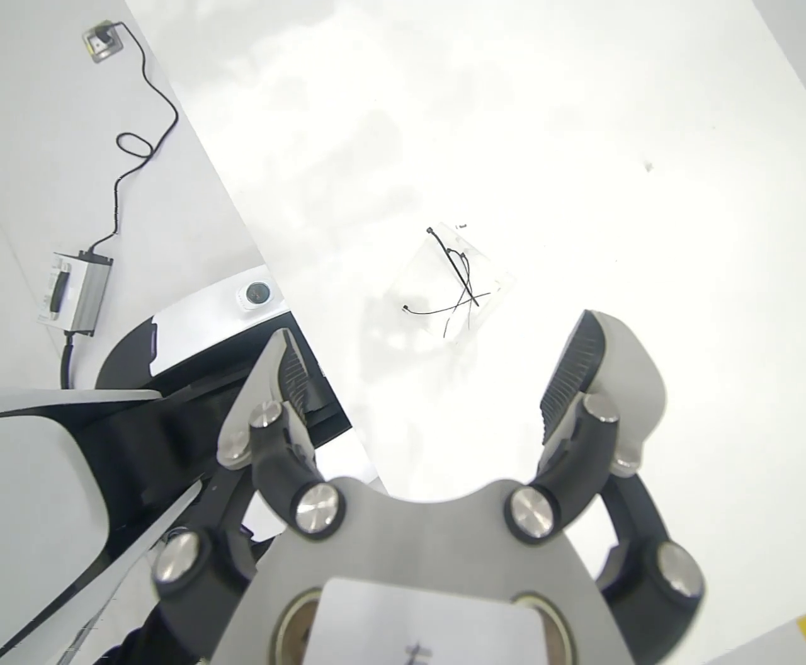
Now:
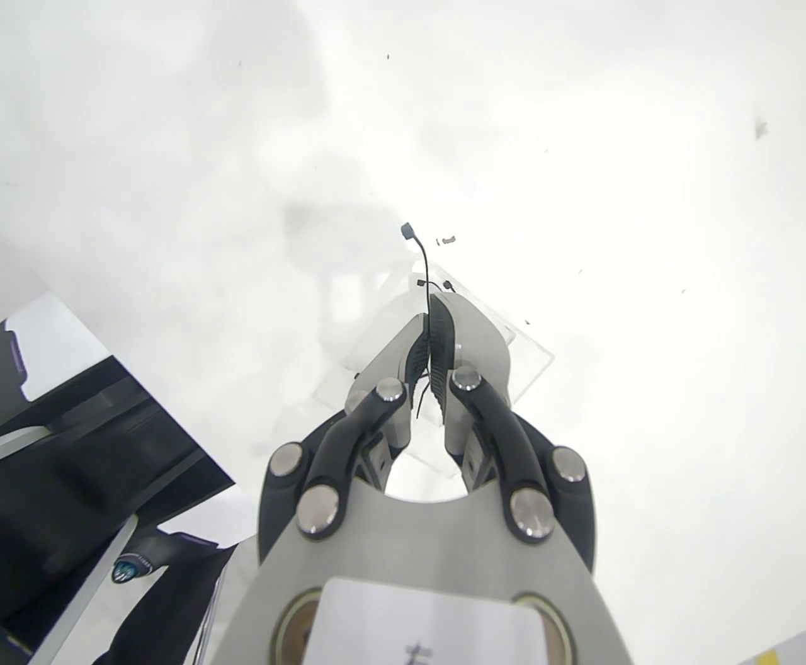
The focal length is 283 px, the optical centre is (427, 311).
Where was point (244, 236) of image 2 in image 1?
[354, 221]
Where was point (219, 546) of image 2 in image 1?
[254, 536]
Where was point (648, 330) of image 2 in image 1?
[597, 286]
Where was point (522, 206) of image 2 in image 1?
[506, 208]
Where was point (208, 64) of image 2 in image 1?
[352, 145]
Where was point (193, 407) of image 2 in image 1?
[310, 317]
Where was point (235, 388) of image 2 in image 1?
[334, 307]
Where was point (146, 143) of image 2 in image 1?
[318, 178]
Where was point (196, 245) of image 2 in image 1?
[330, 226]
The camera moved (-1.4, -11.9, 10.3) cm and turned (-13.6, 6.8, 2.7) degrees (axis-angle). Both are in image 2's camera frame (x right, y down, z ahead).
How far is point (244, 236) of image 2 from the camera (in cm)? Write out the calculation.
Same point in image 1: (354, 221)
Lens distortion: small
With the camera's turn undone = (354, 221) rotated by (13.6, -6.8, -2.7) degrees = (299, 138)
Parallax in y = 138 - 236 = -98 px
Pixels from centre = 138 - 311 = -173 px
Depth = (focal length * move down - pixels from centre * move ahead) / parallax = (283 * (-11.9) - (-173) * 10.3) / (-98) = (-3367.7 - (-1781.9)) / (-98) = -1585.8 / (-98) = 16.2 cm
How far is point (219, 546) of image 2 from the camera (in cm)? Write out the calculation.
Same point in image 1: (254, 536)
Lens distortion: small
With the camera's turn undone = (254, 536) rotated by (13.6, -6.8, -2.7) degrees = (244, 462)
Parallax in y = 462 - 546 = -84 px
Pixels from centre = 462 - 311 = 151 px
Depth = (focal length * move down - pixels from centre * move ahead) / parallax = (283 * (-11.9) - 151 * 10.3) / (-84) = (-3367.7 - 1555.3) / (-84) = -4923 / (-84) = 58.6 cm
